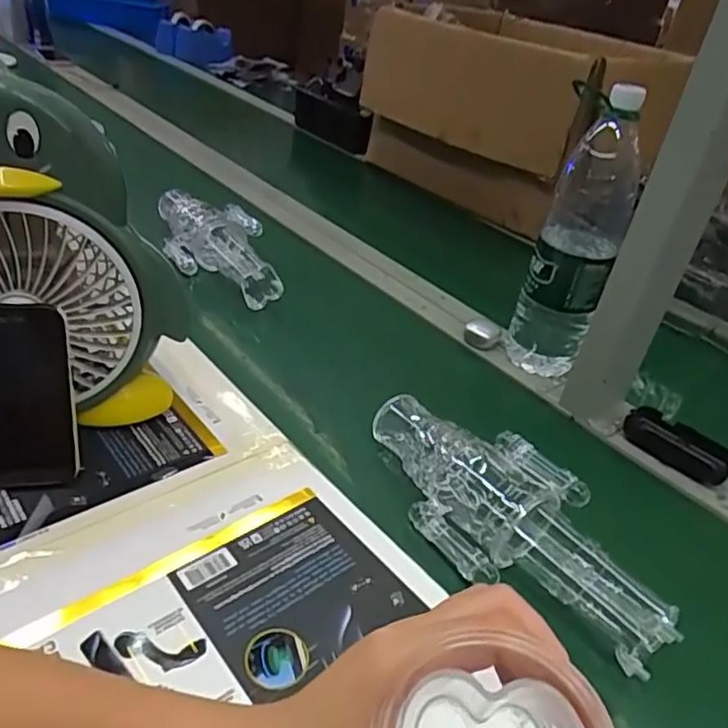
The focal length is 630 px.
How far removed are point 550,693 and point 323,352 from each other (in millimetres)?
701

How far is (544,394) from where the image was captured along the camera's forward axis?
2.430 ft

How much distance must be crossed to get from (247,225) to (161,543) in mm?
504

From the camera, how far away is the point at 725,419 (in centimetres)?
93.7

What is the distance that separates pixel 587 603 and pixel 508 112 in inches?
29.72

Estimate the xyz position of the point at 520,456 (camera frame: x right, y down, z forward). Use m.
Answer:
(0.137, 0.081, 0.552)

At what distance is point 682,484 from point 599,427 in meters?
0.10

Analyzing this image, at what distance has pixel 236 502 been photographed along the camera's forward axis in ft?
1.75

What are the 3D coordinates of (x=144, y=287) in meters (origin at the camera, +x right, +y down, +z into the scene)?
(-0.202, -0.071, 0.576)

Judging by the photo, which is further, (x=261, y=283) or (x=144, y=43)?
(x=144, y=43)

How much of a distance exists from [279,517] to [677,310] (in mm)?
637

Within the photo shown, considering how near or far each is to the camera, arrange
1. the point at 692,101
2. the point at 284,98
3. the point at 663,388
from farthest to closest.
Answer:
the point at 284,98
the point at 663,388
the point at 692,101

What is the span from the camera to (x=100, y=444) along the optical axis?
1.935 feet

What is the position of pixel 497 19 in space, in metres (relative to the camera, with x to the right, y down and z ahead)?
(0.263, -0.679, 1.246)

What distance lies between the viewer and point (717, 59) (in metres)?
0.50

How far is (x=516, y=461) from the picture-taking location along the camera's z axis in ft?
1.81

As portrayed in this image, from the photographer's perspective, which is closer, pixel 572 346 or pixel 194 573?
pixel 194 573

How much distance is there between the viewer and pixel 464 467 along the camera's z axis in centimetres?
54.8

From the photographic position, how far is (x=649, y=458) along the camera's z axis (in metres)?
0.67

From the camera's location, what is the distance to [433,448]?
55.6 cm

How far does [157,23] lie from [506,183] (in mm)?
1721

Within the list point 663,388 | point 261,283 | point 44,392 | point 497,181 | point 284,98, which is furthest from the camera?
point 284,98

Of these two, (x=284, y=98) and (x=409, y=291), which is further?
(x=284, y=98)
